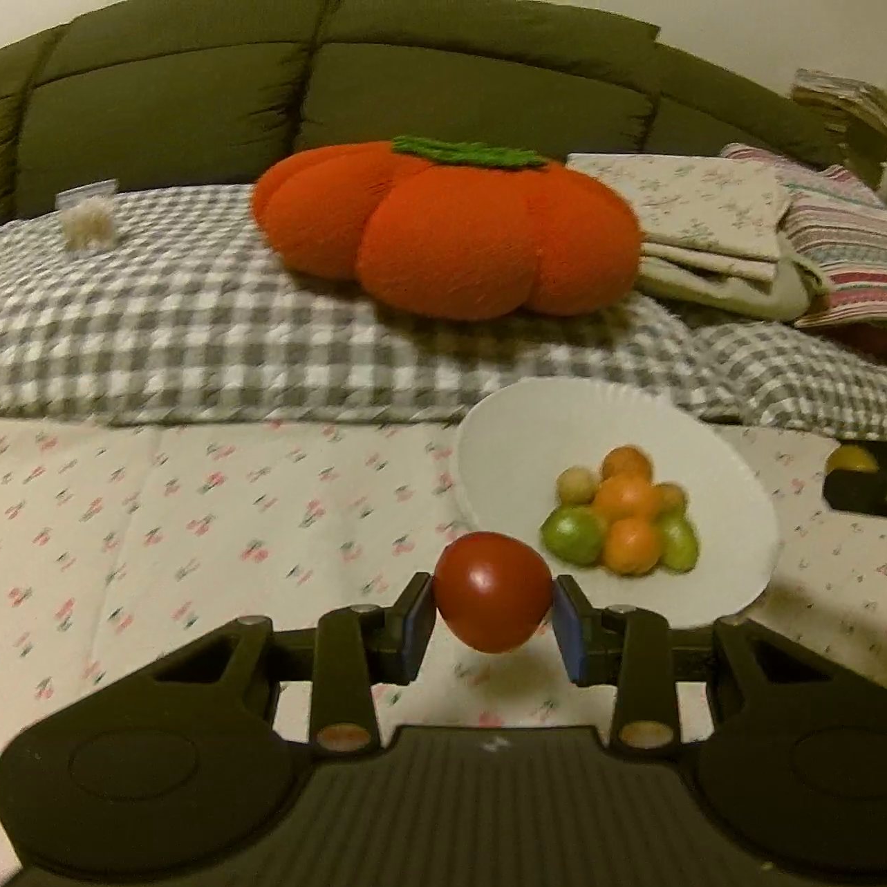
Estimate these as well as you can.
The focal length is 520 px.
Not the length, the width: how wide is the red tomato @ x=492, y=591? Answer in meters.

0.035 m.

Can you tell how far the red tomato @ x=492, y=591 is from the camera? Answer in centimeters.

14.0 cm.

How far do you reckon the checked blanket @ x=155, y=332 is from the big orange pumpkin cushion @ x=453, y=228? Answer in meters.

0.228 m.

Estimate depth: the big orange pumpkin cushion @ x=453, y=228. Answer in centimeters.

32.1 cm.

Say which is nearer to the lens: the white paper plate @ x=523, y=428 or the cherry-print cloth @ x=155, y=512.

The cherry-print cloth.

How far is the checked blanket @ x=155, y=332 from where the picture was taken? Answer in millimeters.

309 mm.

